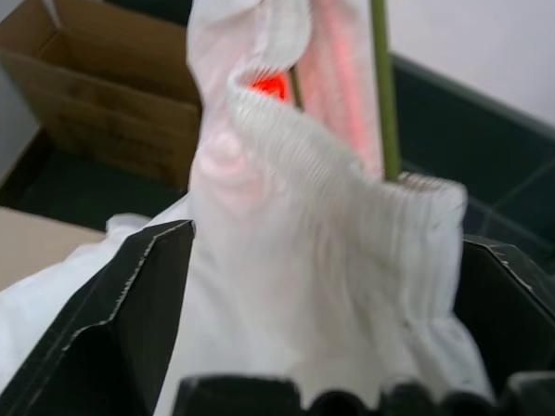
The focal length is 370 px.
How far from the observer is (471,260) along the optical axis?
7.3 centimetres

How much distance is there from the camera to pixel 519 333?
0.212 ft

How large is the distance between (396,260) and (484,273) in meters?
0.018

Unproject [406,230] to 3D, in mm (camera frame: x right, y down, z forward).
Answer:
(25, 4, 70)

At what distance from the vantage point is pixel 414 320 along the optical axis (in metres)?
0.071

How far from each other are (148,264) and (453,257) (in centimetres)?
6.0

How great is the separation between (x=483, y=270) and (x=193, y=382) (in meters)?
0.057

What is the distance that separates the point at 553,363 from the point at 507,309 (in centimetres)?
1.1

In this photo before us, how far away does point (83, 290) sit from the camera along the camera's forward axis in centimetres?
6.5

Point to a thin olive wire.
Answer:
[380,83]

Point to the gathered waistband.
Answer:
(340, 167)

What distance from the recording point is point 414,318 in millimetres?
71

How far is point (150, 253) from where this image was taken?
0.073 metres

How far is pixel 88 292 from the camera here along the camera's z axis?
0.064 meters

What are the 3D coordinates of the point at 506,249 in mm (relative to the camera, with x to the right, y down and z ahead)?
(46, 8, 73)

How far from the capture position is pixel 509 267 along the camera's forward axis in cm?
6.8
